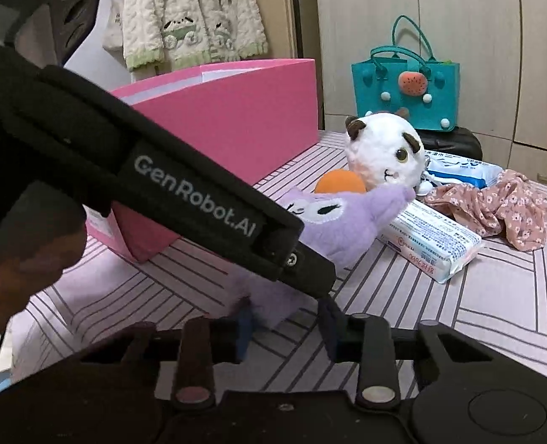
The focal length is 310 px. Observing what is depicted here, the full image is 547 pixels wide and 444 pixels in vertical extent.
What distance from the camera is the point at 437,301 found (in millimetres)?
164

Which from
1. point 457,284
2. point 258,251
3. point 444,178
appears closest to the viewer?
point 258,251

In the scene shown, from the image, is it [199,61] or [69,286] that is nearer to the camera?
[69,286]

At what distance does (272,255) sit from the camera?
86 millimetres

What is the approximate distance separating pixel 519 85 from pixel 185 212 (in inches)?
44.48

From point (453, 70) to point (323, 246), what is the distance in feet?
2.66

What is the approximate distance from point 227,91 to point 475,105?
0.96m

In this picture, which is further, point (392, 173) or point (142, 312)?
point (392, 173)

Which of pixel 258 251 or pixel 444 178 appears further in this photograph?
pixel 444 178

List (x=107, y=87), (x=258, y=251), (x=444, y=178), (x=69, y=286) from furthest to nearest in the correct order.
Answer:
(x=107, y=87) > (x=444, y=178) > (x=69, y=286) > (x=258, y=251)

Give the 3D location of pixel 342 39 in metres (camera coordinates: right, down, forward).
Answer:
(0.231, -0.634, 0.942)

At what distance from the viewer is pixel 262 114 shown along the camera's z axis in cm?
29.0

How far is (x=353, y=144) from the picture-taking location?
0.24 meters

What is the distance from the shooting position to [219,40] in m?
1.00

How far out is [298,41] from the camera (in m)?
0.82

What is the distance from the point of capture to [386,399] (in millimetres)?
53

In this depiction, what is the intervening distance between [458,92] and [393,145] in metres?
0.82

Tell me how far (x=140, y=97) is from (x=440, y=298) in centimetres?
41.4

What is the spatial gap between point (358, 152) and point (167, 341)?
205mm

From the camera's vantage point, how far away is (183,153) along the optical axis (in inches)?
2.56

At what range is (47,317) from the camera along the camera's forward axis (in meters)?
0.17

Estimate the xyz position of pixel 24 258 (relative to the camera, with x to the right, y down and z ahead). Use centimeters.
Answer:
(-7.9, 1.0, 7.6)

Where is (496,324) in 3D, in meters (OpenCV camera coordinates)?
(0.128, 0.058, 0.141)
